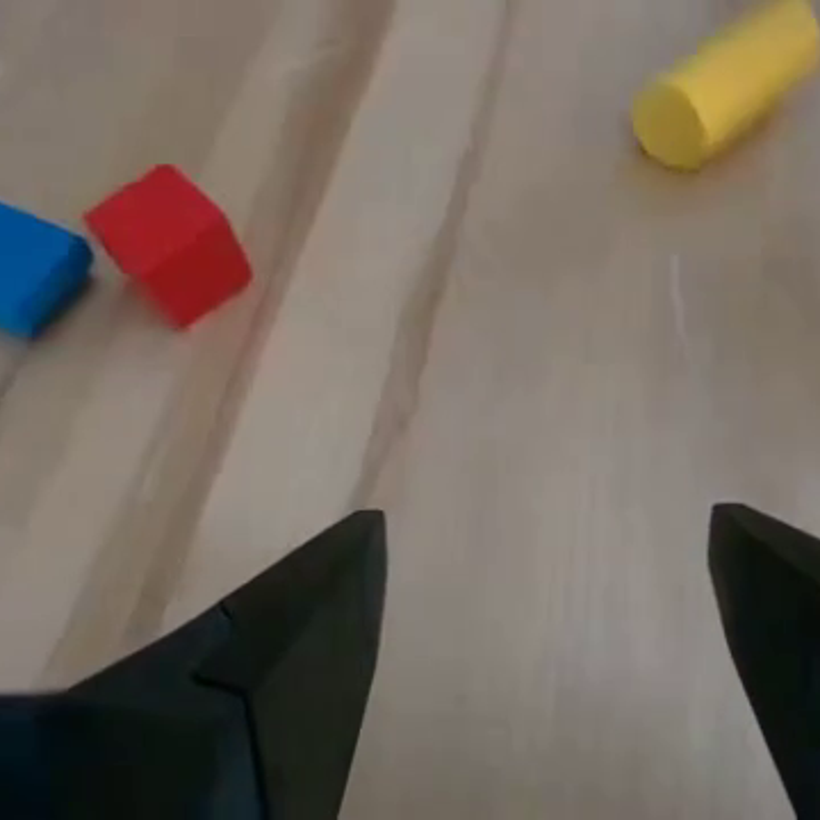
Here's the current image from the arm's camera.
fingertips to the yellow block, forward component along the tool axis only? -> 152mm
how much to nudge the hand left or right for the blue cube at <10, 263> -> 143mm left
Compute the lateral displacement of the red cube at <162, 228> from the center of the fingertips. -> 96mm left
What left/right and up/down correction puts the yellow block dead ahead of the jaws? -> 67mm right, 71mm up
camera view, up or down, to get the fingers pointed at the red cube at <162, 228> -> Up
What's the along-axis gap between the gripper tips and the red cube at <162, 228>? -> 111mm
